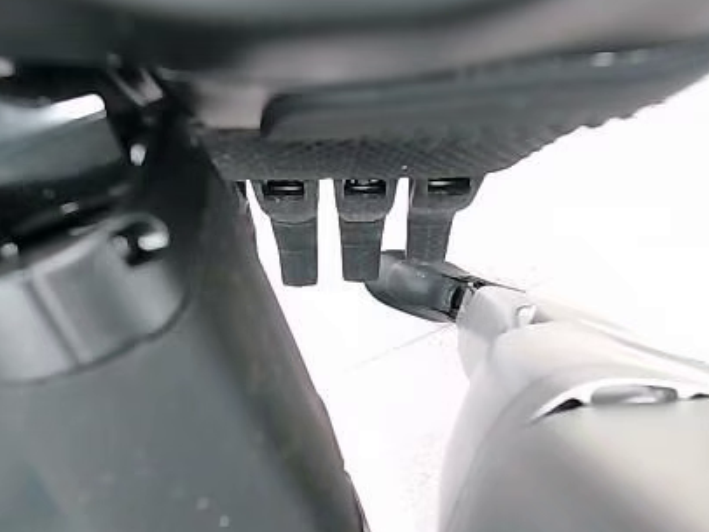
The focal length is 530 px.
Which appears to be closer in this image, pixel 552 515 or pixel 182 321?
pixel 182 321

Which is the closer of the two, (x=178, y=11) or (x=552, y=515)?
(x=178, y=11)

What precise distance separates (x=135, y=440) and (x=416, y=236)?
0.324 feet

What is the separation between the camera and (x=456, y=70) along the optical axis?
0.07m

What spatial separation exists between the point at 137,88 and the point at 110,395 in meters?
0.04

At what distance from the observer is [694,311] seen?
1.928ft

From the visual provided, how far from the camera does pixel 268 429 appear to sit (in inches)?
2.79

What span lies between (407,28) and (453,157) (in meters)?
0.03

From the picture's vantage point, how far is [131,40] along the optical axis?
0.189 ft

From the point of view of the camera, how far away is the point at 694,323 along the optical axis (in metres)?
0.59

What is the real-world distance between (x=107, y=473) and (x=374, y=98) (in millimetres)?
58

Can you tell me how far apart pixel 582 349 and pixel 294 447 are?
0.592 ft

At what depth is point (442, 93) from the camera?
0.232 feet

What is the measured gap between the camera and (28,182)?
0.190 ft

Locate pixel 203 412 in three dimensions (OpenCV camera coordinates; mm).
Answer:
(-19, 19, 64)

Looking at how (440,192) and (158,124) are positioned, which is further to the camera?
(440,192)

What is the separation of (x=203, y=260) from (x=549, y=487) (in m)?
0.12

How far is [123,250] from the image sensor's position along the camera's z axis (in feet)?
0.19

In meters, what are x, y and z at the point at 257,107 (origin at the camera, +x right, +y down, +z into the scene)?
(-0.013, -0.021, 0.072)

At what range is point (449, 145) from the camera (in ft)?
0.28

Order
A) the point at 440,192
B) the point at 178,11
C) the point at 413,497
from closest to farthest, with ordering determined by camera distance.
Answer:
the point at 178,11
the point at 440,192
the point at 413,497

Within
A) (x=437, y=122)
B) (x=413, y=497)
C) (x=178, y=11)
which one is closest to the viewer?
(x=178, y=11)

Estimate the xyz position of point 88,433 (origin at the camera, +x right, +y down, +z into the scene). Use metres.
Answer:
(-0.032, 0.020, 0.058)
